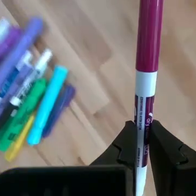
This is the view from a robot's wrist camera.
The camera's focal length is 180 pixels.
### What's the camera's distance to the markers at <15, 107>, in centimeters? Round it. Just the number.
26

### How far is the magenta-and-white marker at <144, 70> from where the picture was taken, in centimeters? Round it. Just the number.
9

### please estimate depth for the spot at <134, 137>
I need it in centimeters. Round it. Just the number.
8

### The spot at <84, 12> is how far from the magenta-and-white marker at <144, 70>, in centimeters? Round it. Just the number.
20

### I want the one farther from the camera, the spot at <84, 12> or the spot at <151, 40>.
spot at <84, 12>

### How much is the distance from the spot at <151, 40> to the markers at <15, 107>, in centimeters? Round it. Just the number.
23

